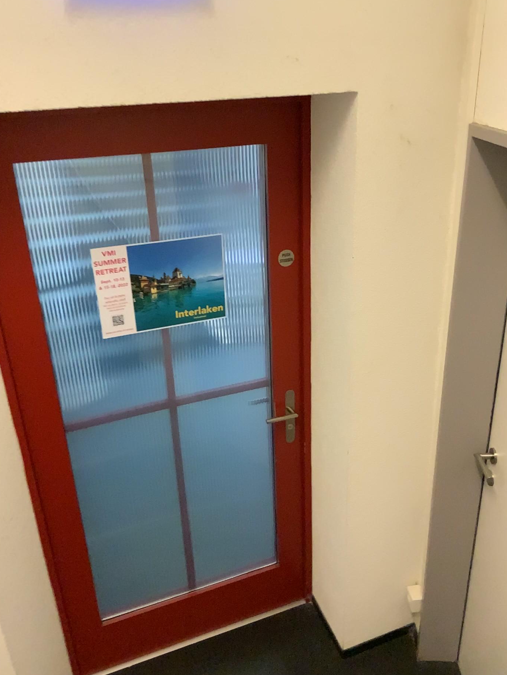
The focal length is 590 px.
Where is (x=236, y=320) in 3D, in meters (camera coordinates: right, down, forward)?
(-0.06, -0.06, 2.07)

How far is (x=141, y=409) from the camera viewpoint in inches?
82.0

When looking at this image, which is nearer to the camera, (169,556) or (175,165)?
(175,165)

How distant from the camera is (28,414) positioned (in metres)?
1.87

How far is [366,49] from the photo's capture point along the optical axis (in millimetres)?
1499

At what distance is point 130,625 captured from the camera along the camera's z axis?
2.37 m

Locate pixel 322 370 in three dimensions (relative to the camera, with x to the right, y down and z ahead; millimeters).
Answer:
(229, 110, 1965)

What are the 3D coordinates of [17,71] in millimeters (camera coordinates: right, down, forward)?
(-503, -567, 1243)

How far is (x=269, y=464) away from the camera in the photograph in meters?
2.37

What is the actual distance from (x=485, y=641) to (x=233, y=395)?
1.18m

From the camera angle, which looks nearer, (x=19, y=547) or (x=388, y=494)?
(x=19, y=547)

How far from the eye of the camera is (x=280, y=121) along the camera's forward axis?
1805 mm

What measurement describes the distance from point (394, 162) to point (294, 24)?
18.5 inches

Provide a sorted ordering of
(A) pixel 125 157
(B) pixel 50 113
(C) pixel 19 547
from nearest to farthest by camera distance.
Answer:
(B) pixel 50 113 → (A) pixel 125 157 → (C) pixel 19 547

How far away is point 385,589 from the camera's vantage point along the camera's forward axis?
2.36 metres

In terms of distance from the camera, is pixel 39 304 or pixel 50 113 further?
pixel 39 304

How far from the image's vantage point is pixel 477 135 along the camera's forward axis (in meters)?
1.48

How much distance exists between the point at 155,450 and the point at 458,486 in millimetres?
1076

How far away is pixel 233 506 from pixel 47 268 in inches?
47.8

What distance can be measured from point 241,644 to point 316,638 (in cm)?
31

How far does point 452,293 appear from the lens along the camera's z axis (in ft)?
5.85

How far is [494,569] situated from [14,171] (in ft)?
6.19

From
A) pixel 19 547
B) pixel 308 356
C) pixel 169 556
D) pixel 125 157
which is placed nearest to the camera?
pixel 125 157
